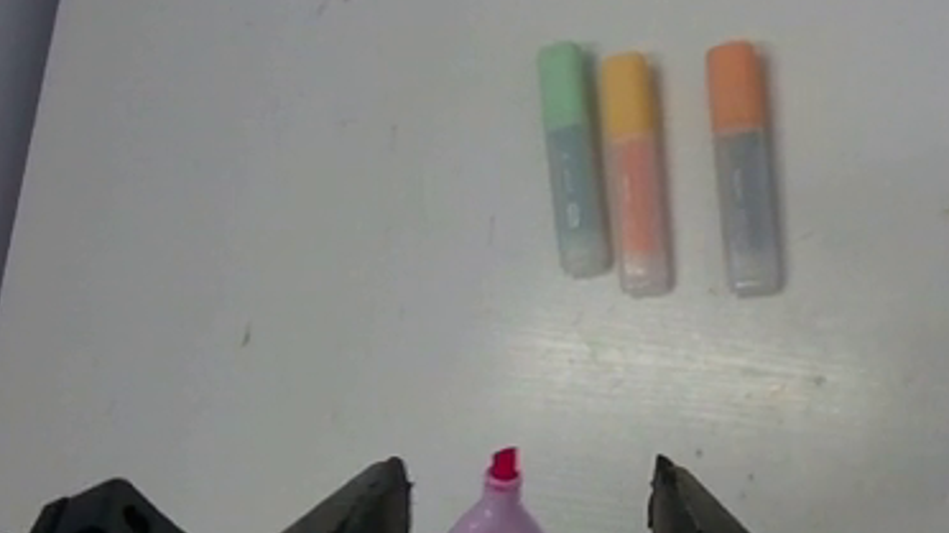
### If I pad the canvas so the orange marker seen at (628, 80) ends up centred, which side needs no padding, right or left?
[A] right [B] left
B

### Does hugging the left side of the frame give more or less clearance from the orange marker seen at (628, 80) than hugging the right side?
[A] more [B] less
A

